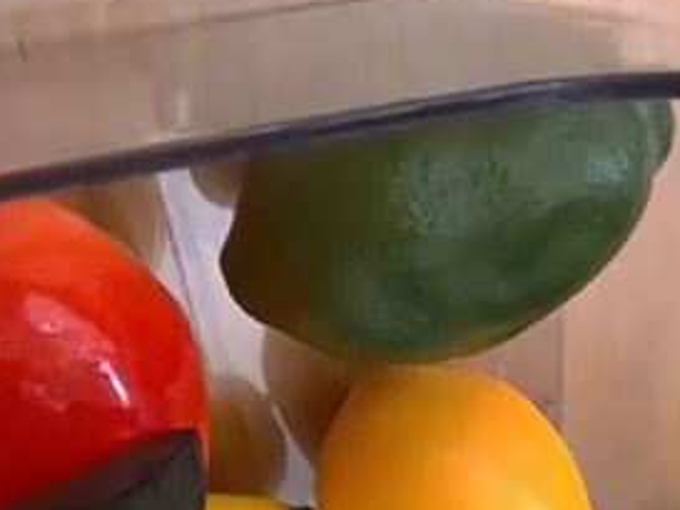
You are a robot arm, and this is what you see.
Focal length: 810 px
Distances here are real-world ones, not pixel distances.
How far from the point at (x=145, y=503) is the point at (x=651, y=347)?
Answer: Roughly 16.5cm
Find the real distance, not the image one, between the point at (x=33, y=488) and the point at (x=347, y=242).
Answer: Roughly 5.1cm
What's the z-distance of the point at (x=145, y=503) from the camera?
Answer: Roughly 8.7cm
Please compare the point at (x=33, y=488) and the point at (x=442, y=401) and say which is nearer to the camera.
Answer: The point at (x=33, y=488)
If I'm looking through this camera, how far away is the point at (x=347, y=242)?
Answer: Roughly 11.6cm
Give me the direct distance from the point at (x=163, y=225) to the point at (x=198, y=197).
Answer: Roughly 0.9cm
